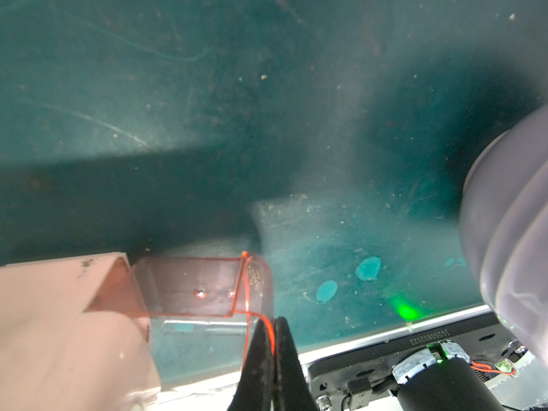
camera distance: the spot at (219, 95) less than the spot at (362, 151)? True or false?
True
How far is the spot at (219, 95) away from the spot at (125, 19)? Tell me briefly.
Roughly 3.4 cm.
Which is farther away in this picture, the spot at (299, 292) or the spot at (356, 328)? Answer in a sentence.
The spot at (356, 328) lies farther out.
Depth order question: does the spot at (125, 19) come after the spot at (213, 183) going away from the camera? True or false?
False
